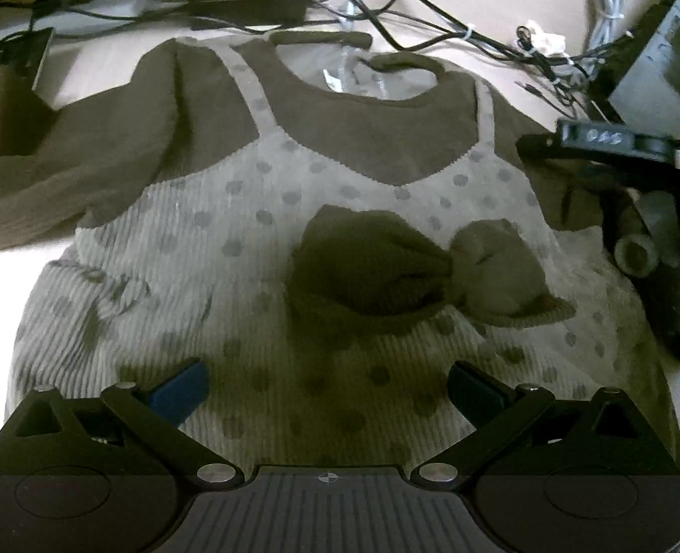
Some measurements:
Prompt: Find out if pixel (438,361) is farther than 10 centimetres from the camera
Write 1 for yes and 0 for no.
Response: 1

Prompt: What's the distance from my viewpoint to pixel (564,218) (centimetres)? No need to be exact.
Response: About 22 centimetres.

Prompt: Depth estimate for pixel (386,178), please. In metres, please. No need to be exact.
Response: About 0.20 metres.

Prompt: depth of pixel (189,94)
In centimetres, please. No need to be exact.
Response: About 19 centimetres.

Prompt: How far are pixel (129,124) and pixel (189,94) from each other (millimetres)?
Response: About 42 millimetres.

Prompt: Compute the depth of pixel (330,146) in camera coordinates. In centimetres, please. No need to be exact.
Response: About 21 centimetres.

